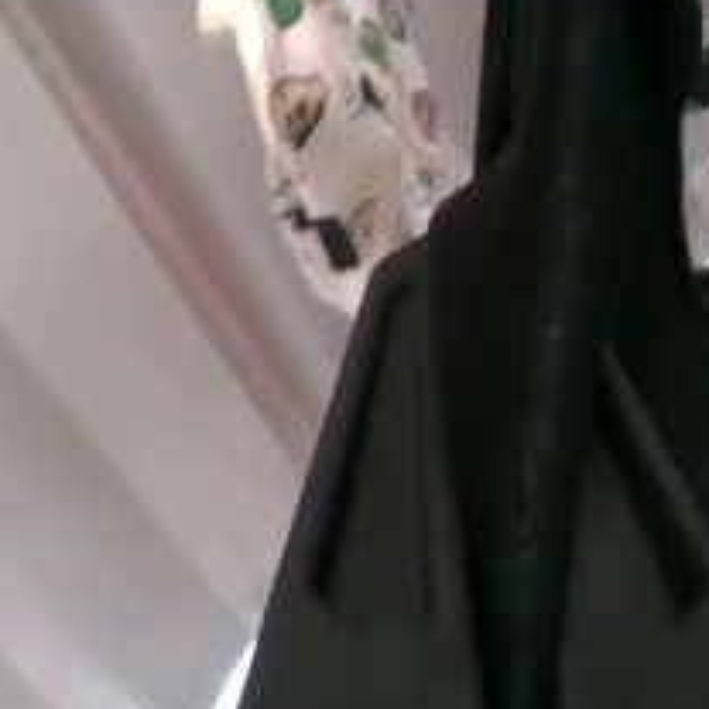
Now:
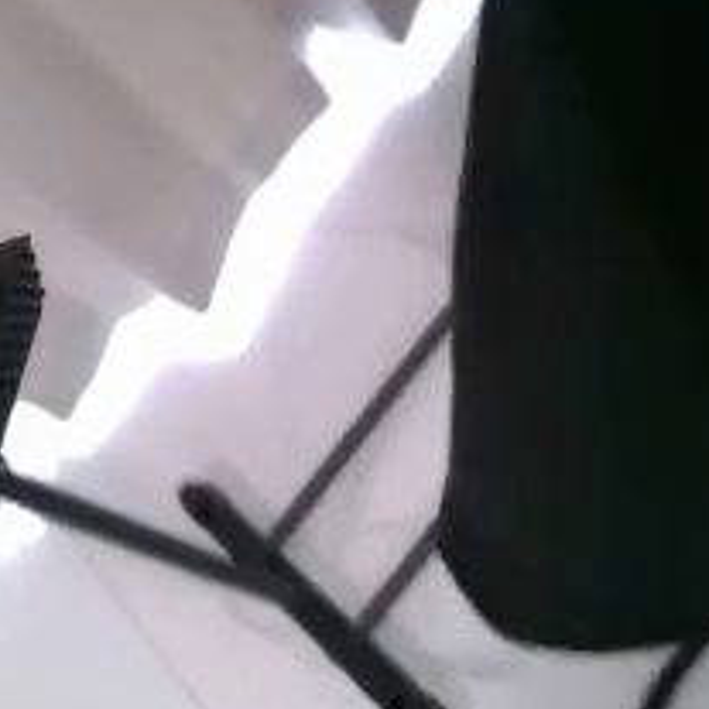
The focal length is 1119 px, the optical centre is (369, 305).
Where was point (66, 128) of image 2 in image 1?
[96, 553]
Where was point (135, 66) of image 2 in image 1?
[170, 506]
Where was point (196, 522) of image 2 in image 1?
out of view
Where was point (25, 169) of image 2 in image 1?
[49, 586]
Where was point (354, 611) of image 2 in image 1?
out of view
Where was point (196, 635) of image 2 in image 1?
out of view
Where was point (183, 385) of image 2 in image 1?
out of view
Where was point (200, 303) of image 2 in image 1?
out of view
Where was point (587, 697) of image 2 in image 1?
out of view
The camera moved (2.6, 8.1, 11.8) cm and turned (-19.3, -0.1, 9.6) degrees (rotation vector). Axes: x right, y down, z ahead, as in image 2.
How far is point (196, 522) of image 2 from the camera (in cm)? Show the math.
In image 1: out of view, so can't triangulate
Depth ≈ 118.9 cm
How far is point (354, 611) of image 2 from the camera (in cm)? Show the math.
In image 1: out of view, so can't triangulate
Depth ≈ 110.4 cm
